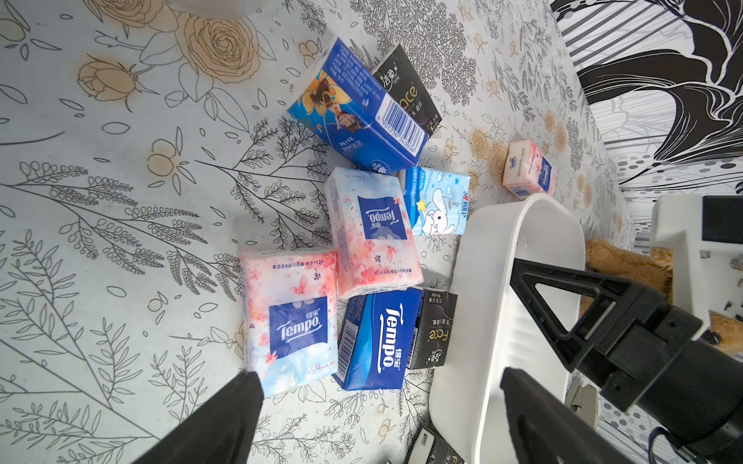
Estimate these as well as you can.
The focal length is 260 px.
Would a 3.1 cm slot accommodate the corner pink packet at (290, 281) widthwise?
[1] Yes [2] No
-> [2] No
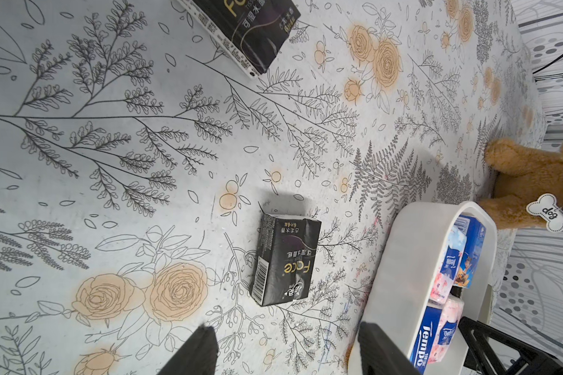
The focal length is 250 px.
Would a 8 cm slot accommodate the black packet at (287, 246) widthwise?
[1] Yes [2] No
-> [1] Yes
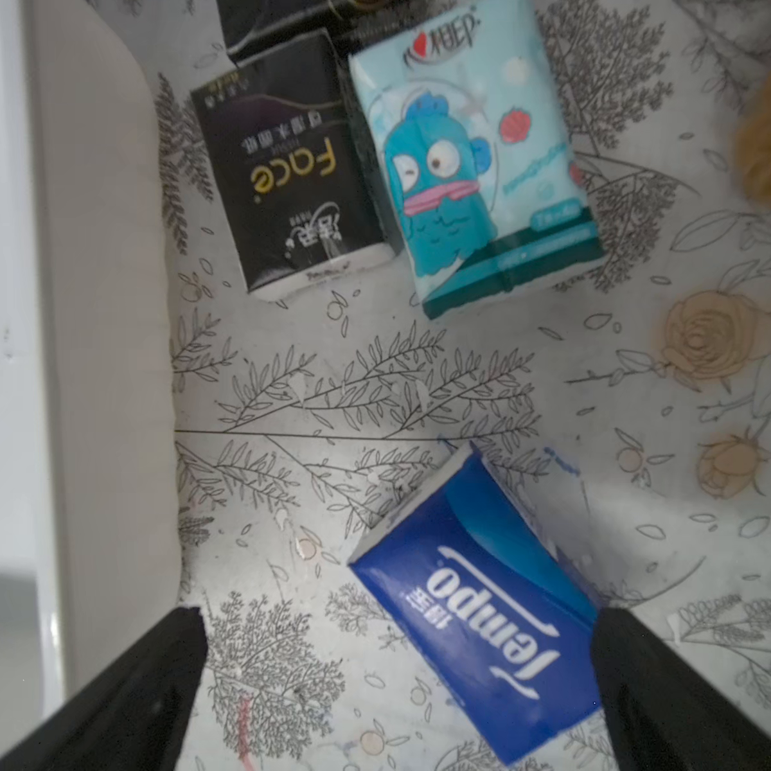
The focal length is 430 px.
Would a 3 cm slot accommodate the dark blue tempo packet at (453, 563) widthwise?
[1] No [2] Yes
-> [1] No
